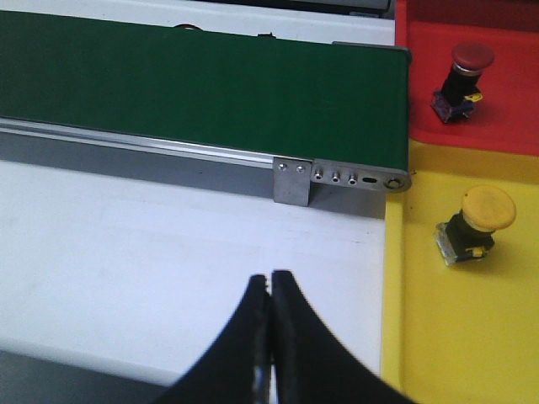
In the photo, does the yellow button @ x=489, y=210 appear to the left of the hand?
no
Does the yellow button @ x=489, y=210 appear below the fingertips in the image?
No.
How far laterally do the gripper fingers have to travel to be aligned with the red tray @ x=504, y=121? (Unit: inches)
Probably 9.8 inches to the right.
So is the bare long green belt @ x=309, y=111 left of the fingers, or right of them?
Right, no doubt.
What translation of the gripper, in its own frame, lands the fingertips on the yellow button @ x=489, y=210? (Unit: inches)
The gripper should go 6.2 inches to the right, 1.9 inches down and 7.2 inches forward.
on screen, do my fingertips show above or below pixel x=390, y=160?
In the image, the fingertips are below pixel x=390, y=160.
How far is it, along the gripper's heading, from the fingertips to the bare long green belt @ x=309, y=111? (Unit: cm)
It's 27.7 centimetres.
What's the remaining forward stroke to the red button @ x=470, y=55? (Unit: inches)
Estimated 12.6 inches.
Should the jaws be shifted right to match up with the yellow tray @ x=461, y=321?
yes
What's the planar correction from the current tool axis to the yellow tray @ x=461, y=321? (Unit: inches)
The in-plane displacement from the gripper axis to the yellow tray @ x=461, y=321 amounts to 5.9 inches to the right and 5.7 inches down.
